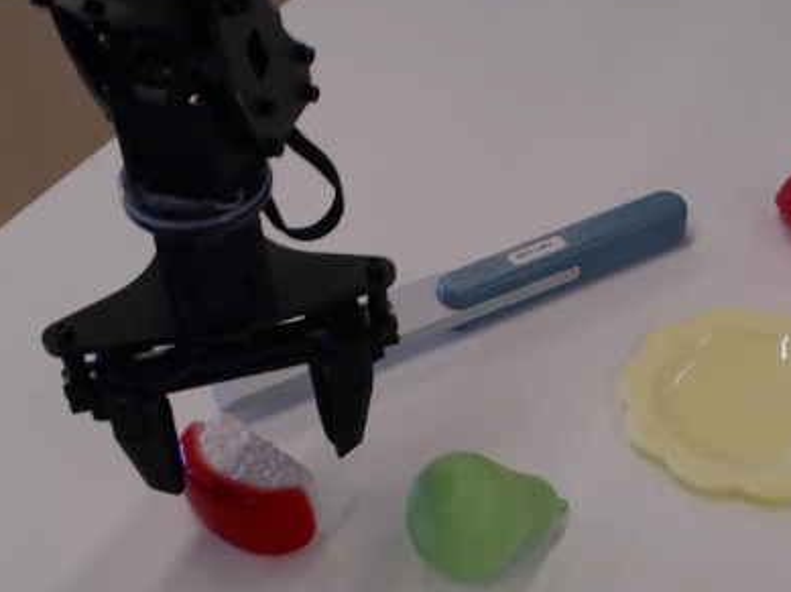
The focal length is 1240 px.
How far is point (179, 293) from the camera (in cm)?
34.2
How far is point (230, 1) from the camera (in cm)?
27.8
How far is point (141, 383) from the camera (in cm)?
36.6
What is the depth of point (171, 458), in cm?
38.5
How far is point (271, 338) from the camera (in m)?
0.379
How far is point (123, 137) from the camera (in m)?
0.310
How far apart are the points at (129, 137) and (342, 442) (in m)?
0.130
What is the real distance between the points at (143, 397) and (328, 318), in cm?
5.9
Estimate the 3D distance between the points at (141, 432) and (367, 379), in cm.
7.0
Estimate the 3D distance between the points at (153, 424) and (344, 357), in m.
0.060
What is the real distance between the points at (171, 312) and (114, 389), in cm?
2.8
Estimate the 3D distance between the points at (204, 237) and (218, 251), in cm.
1.6
